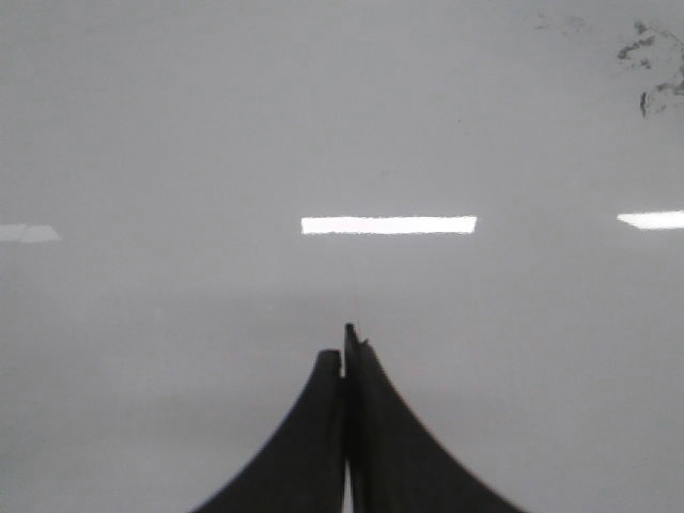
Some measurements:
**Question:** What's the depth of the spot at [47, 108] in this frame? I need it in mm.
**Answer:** 327 mm, roughly.

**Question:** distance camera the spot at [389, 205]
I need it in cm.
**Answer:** Around 31.9 cm.

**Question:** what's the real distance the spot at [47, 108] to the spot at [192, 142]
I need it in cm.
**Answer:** Around 9.3 cm.

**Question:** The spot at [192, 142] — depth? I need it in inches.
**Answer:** I'd estimate 12.7 in.

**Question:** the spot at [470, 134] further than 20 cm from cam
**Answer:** Yes

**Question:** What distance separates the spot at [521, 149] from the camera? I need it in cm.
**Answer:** That's 32.0 cm.

